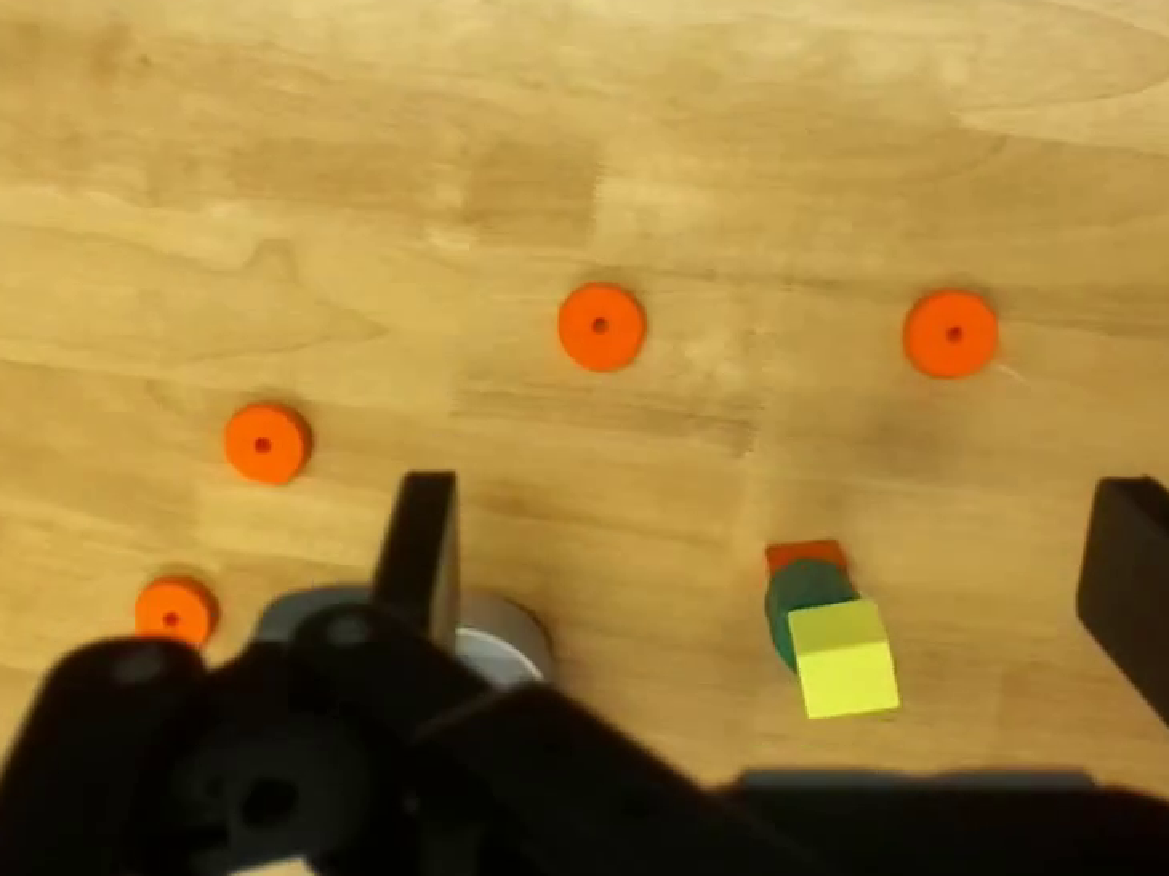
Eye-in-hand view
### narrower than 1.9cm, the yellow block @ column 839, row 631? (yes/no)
No.

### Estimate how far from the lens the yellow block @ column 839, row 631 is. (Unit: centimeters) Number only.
44.4

